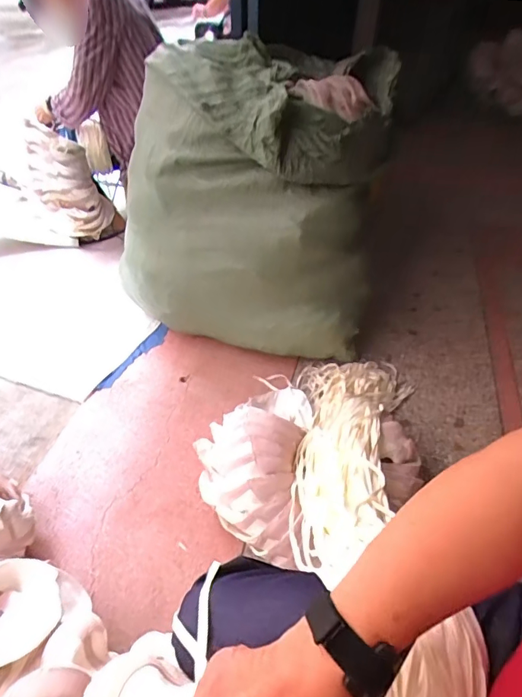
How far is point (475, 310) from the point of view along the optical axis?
1.462 meters

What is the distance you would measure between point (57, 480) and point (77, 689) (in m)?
0.528

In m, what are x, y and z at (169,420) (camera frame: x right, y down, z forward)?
(-0.228, 0.179, 1.112)

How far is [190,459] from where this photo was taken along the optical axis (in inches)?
40.33

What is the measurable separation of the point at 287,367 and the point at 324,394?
15.4cm

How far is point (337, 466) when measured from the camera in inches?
33.96

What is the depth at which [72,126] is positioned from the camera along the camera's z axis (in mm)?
1540

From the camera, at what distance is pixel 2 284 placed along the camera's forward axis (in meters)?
1.601

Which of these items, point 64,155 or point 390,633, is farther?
point 64,155

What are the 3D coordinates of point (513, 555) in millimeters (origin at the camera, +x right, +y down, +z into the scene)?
(149, 122, 263)

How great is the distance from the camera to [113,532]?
90.8 centimetres

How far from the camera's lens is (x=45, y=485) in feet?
3.164

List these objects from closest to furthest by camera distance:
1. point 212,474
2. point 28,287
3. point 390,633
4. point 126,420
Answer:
point 390,633, point 212,474, point 126,420, point 28,287

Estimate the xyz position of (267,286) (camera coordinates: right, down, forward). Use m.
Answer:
(0.016, -0.156, 1.127)

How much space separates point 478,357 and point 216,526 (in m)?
0.890

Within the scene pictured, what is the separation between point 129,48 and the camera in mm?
1420

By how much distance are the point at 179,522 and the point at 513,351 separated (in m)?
1.059

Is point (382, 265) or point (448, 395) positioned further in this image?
point (382, 265)

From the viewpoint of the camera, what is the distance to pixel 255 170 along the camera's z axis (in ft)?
3.322

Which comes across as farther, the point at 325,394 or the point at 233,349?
the point at 233,349

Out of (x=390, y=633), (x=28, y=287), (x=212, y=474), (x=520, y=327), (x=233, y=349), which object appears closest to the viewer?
(x=390, y=633)

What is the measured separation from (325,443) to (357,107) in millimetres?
763

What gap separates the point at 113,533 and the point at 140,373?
1.472 feet
